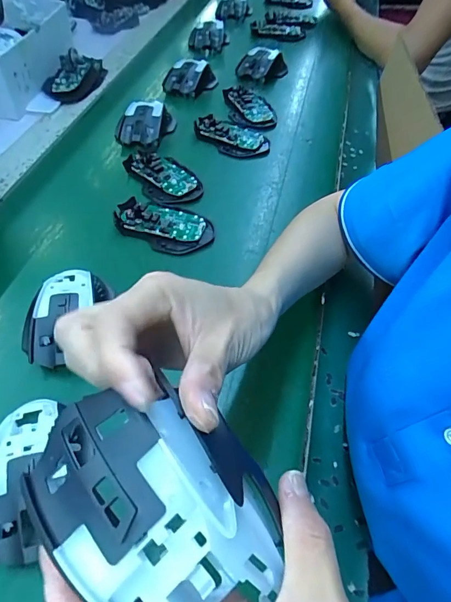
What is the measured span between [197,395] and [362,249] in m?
0.25

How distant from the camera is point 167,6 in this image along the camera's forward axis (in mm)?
961

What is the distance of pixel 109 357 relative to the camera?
16.5 cm

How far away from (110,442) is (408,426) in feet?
0.58

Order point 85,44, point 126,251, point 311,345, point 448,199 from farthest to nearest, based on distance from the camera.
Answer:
1. point 85,44
2. point 126,251
3. point 311,345
4. point 448,199

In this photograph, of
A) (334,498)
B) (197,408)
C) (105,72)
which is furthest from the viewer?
(105,72)

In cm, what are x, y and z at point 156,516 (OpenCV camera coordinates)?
(-2.4, 7.4, 14.4)

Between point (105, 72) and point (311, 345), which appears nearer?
point (311, 345)

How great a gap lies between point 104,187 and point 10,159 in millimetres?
140

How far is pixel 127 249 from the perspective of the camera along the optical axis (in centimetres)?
46.4

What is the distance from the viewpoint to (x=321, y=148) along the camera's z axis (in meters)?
0.62

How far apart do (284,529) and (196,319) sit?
99 mm

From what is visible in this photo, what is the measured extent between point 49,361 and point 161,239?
184 millimetres

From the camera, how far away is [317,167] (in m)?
0.59

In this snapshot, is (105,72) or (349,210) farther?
(105,72)

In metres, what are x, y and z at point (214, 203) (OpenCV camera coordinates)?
(-0.014, -0.123, 0.528)

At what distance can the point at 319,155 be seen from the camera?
613mm

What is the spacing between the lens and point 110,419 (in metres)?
0.17

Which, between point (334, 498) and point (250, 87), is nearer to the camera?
point (334, 498)

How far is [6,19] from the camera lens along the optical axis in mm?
665

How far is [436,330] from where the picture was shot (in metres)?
0.25

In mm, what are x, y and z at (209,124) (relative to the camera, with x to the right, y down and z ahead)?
(-23, -260, 613)

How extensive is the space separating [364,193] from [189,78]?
46.2 centimetres
